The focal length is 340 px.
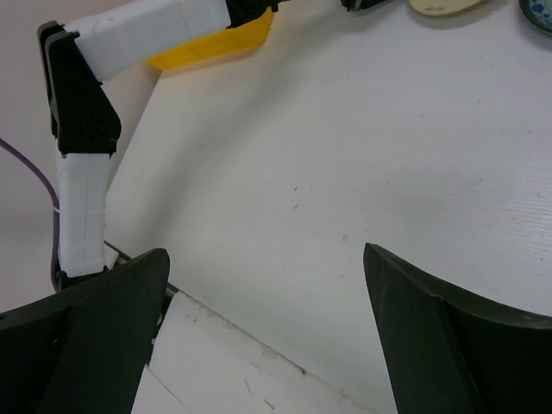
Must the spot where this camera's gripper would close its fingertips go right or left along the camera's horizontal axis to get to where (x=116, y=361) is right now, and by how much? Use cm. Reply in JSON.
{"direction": "left", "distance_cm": 4.3}

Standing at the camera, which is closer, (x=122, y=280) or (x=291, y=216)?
(x=122, y=280)

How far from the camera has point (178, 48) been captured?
71.6 cm

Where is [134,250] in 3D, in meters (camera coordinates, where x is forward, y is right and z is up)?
(0.661, -0.279, -0.080)

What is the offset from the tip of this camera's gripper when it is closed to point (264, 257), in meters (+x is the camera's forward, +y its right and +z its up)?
(0.325, -0.013, -0.047)

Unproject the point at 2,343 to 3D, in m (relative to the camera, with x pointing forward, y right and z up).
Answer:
(0.060, -0.049, -0.024)

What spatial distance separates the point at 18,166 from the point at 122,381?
2.535 feet

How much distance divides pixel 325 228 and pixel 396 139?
0.458 ft

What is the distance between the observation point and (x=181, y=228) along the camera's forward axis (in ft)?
1.96

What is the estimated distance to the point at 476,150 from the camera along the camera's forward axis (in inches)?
14.01

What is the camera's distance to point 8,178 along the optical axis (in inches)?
26.77

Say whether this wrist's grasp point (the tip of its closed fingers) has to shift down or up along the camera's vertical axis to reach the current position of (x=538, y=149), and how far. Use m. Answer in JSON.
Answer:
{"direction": "up", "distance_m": 0.077}

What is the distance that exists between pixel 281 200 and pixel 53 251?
1.124 ft

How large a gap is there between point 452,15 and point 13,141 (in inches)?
31.39

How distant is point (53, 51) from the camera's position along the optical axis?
1.115 feet

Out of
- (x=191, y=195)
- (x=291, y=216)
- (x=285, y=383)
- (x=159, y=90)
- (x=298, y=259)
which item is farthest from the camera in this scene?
(x=159, y=90)

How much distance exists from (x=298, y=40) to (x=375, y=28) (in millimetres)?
139

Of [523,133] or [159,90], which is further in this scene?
[159,90]

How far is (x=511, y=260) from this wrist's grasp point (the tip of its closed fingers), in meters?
0.27

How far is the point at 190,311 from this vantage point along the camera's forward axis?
520 millimetres

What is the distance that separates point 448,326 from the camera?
7.6 cm

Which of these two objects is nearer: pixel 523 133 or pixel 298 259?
pixel 523 133

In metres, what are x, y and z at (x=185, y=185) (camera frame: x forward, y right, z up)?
(0.631, -0.170, 0.045)

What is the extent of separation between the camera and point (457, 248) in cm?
33.8

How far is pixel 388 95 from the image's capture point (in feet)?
1.44

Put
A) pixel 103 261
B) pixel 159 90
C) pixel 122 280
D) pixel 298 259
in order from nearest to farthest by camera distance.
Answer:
pixel 122 280 → pixel 298 259 → pixel 103 261 → pixel 159 90

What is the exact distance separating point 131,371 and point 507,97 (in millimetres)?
415
